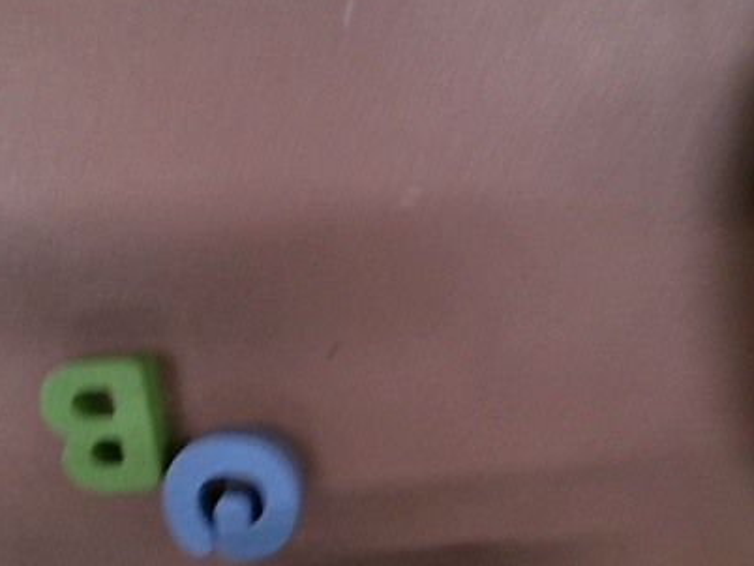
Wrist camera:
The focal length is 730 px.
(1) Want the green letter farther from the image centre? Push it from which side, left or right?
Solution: right
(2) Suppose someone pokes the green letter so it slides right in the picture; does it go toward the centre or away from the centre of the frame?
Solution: toward the centre
